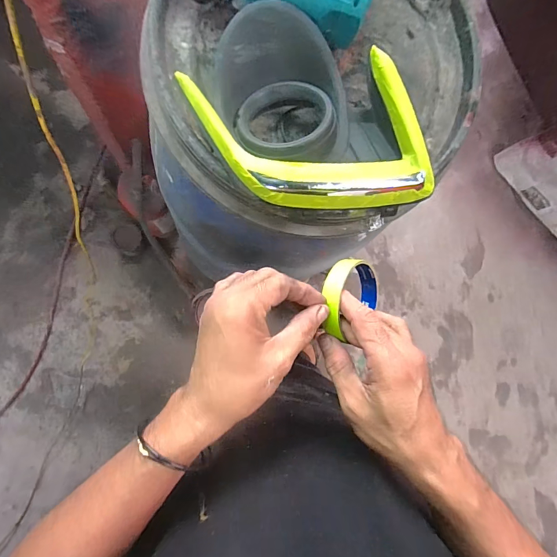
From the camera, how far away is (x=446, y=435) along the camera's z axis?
0.949ft

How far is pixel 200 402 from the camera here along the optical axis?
0.828 ft

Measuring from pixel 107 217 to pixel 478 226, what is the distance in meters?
1.470

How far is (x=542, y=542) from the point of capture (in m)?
1.355

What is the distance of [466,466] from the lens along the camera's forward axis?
0.287 meters

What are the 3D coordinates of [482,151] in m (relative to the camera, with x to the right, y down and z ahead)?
(0.827, -0.512, 1.494)

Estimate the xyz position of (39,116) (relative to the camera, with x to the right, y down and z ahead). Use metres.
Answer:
(-0.300, -0.202, 0.434)

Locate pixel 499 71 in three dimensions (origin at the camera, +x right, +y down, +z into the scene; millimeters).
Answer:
(878, -820, 1484)

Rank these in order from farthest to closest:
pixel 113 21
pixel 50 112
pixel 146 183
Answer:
pixel 50 112, pixel 146 183, pixel 113 21

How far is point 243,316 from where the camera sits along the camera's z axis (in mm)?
254

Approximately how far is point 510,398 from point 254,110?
5.278 feet

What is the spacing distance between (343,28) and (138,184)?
59.2 centimetres

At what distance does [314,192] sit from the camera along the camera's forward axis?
370 mm

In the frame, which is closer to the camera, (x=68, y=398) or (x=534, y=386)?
(x=68, y=398)

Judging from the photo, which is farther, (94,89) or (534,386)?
(534,386)

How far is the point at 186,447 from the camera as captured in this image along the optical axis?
0.817 ft

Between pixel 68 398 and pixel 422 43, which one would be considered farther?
pixel 68 398

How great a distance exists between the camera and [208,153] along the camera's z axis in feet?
1.263

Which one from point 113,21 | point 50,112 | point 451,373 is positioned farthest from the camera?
point 451,373

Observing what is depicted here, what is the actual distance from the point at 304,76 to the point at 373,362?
305 millimetres

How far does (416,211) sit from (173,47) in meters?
1.235

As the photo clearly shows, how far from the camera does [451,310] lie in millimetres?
1479

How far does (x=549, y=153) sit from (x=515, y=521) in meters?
1.418
